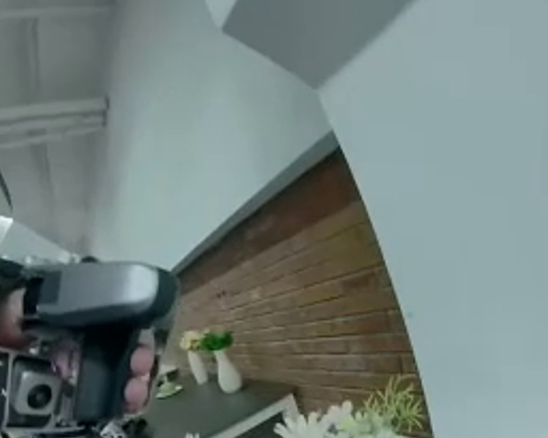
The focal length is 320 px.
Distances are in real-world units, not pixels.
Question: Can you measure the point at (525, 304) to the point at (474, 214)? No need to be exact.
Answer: 15 centimeters

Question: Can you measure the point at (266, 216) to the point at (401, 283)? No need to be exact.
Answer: 69 centimeters

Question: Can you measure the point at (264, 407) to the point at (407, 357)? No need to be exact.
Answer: 61 centimeters

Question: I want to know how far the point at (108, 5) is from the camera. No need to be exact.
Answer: 182 centimeters

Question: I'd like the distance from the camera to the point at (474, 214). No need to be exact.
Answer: 45 centimeters

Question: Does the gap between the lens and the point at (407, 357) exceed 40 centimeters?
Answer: yes

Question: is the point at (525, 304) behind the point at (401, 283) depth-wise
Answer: no

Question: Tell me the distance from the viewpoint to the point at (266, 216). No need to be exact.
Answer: 119 centimeters

